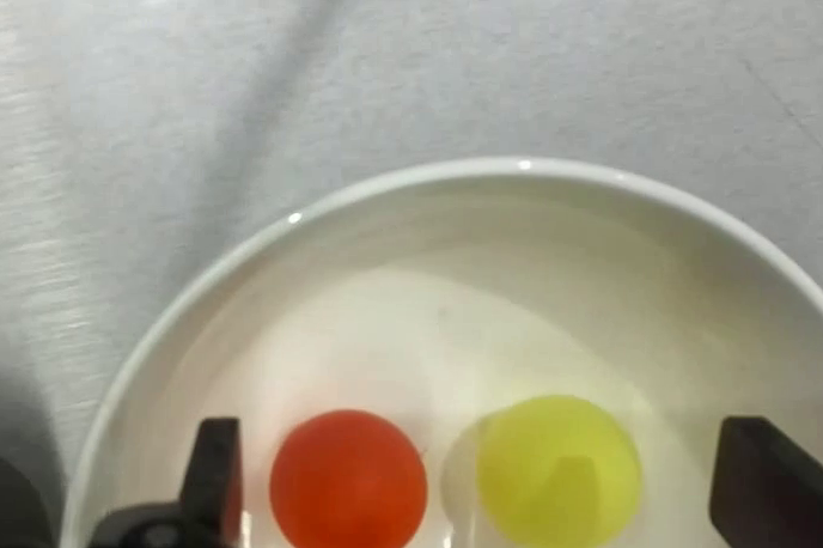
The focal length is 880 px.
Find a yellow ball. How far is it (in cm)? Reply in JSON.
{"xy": [560, 474], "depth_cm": 21.3}
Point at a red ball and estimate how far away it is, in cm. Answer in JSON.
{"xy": [347, 489], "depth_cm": 21.2}
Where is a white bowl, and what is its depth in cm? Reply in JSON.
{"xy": [528, 170], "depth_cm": 16.5}
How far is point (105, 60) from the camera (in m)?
0.23
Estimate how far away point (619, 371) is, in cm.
23.0
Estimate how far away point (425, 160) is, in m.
0.24
